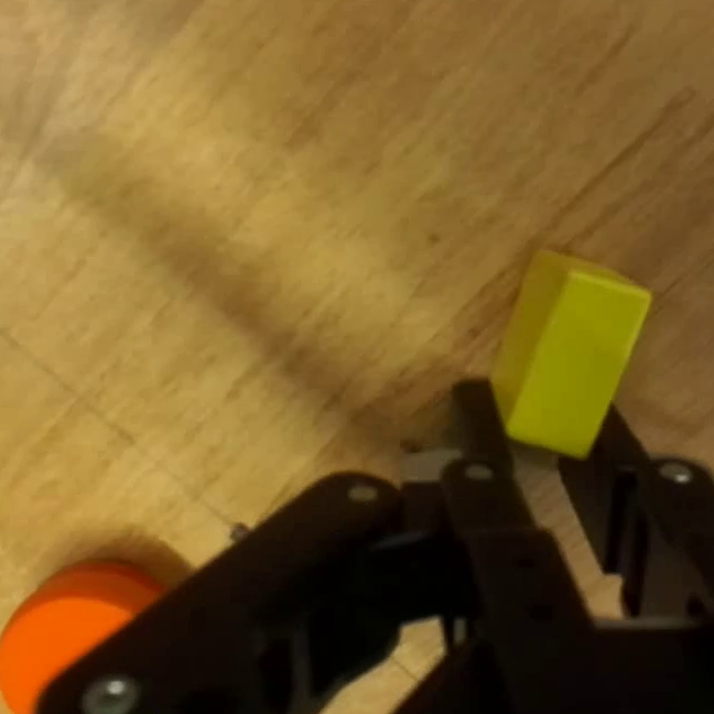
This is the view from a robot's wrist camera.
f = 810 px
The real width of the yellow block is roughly 2.4 centimetres.
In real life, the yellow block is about 3.6 centimetres long.
